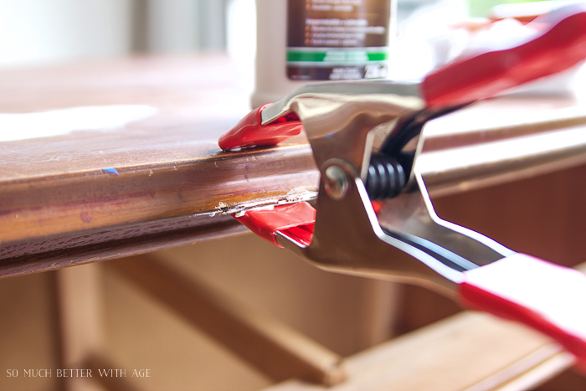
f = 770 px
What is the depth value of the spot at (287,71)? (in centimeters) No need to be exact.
About 34 centimeters
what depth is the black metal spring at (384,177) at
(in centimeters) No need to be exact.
About 24 centimeters
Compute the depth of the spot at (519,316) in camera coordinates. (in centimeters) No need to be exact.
About 18 centimeters
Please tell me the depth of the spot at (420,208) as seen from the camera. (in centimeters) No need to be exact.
About 24 centimeters
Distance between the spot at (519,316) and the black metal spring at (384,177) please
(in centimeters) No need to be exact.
About 7 centimeters
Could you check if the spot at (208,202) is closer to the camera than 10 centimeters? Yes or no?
No
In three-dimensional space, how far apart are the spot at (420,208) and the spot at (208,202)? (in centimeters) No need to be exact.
About 7 centimeters
